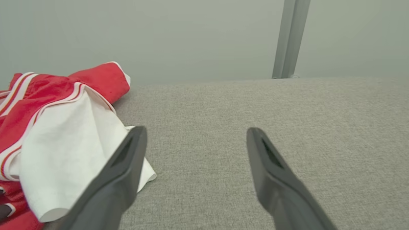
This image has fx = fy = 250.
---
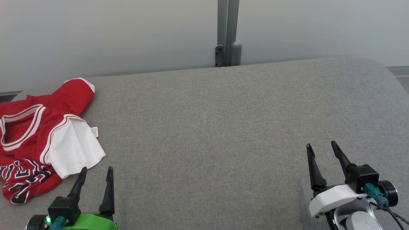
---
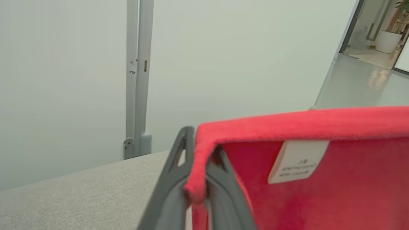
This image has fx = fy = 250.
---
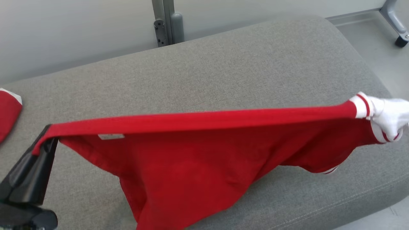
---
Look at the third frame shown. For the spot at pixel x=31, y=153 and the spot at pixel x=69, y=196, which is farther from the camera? The spot at pixel x=31, y=153.
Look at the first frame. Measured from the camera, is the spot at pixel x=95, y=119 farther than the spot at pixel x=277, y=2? No.
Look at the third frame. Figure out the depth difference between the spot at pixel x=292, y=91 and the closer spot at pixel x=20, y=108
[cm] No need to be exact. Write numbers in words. Sixty-three centimetres.
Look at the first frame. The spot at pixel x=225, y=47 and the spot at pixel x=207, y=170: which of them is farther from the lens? The spot at pixel x=225, y=47.
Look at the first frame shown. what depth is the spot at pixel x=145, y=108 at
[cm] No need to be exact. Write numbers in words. Thirty-six centimetres.
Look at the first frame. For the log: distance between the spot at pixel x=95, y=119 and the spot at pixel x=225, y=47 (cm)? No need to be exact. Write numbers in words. Fifty-five centimetres.
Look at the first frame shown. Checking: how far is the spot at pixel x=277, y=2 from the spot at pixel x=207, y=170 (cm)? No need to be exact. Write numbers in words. Fifty-nine centimetres.
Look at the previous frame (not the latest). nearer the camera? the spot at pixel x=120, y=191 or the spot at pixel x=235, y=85 The spot at pixel x=120, y=191.
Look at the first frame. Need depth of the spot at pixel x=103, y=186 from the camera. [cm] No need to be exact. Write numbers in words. Seven centimetres.
